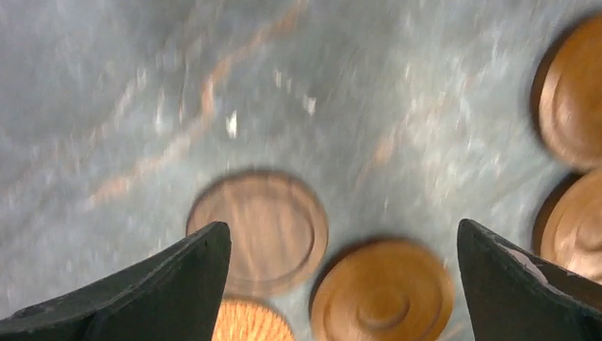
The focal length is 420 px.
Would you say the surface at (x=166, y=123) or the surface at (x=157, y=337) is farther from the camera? surface at (x=166, y=123)
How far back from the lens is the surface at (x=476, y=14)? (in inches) 9.8
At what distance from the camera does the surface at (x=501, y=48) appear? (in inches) 10.1
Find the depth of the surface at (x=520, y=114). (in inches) 10.7
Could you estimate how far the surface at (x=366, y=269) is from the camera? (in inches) 11.3
